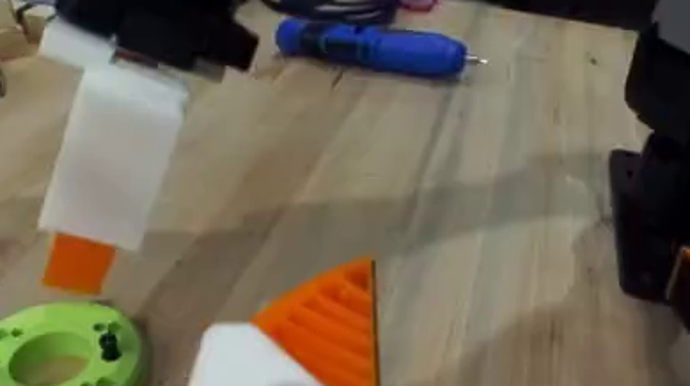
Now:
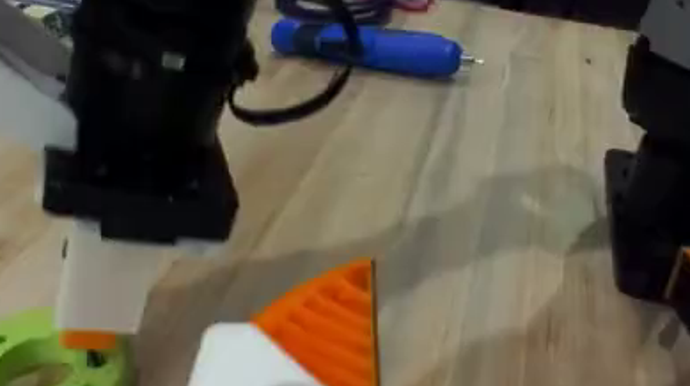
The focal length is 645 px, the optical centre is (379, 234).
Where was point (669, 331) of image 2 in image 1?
[671, 331]
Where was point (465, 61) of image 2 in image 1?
[470, 60]
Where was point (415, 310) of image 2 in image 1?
[419, 310]
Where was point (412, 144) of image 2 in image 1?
[416, 144]
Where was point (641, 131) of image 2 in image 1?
[647, 131]
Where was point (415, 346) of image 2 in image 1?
[419, 345]
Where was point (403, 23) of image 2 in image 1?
[408, 24]
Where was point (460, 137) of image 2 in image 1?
[464, 137]
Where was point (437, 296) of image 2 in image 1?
[441, 296]
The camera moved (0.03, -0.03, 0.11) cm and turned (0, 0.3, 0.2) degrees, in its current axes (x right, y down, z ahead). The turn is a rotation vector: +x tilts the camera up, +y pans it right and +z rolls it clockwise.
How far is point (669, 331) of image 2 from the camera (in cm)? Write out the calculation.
In image 1: (671, 331)
Lens distortion: small
With the camera's turn undone = (671, 331) rotated by (0, -0.3, -0.2) degrees = (667, 330)
Disparity in x = 667 - 669 = -2 px, too small to triangulate
Estimated depth ≈ 41.3 cm
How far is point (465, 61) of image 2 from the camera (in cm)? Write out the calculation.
In image 1: (470, 60)
Lens distortion: small
With the camera's turn undone = (470, 60) rotated by (0, -0.3, -0.2) degrees = (466, 60)
Disparity in x = 466 - 465 = 1 px, too small to triangulate
Estimated depth ≈ 74.6 cm
